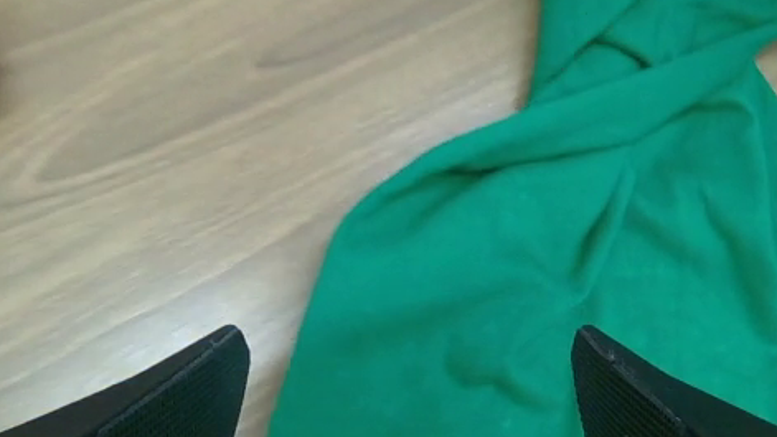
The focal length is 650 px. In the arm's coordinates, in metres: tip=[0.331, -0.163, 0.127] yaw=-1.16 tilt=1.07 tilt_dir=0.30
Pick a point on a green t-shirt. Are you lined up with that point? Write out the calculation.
Green t-shirt: at (657, 206)
Spot straight below the gripper: (365, 359)
Error right in the picture ≈ 0.130 m
Error up in the picture ≈ 0.068 m
Picture right, in the arm's axes = (cos(yaw), sin(yaw)) = (cos(-1.16), sin(-1.16)) = (0.399, -0.917)
Picture up, in the arm's axes = (-sin(yaw), cos(yaw)) = (0.917, 0.399)
Move = error right * picture right + error up * picture up = 0.130 * (0.399, -0.917) + 0.068 * (0.917, 0.399) = (0.114, -0.092) m
New position = tip + move = (0.331, -0.163) + (0.114, -0.092) = (0.445, -0.255) m
Length of the move = sqrt(0.114^2 + (-0.092)^2) = 0.146 m
Lined up (within 0.02 m)? 0.146 >= 0.02, so no
